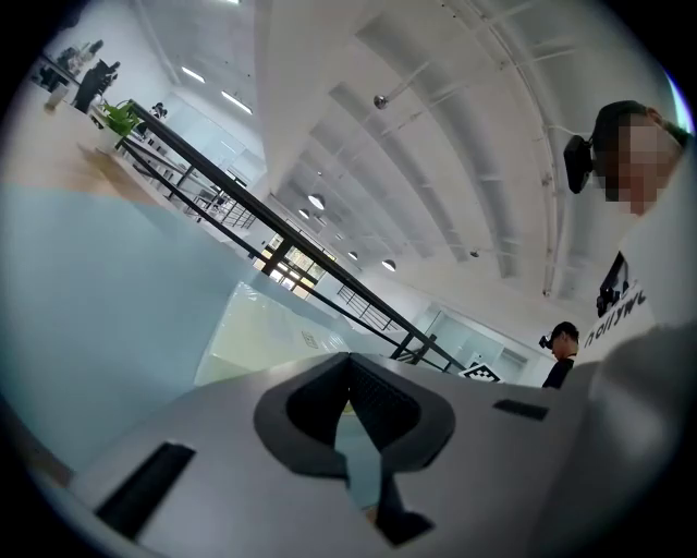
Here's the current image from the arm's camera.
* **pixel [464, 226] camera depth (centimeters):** 301
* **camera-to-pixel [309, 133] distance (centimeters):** 312
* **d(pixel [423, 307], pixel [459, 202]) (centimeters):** 315
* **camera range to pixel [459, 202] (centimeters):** 265
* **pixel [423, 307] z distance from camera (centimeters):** 472
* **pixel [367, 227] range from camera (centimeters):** 512
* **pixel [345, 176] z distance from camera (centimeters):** 381
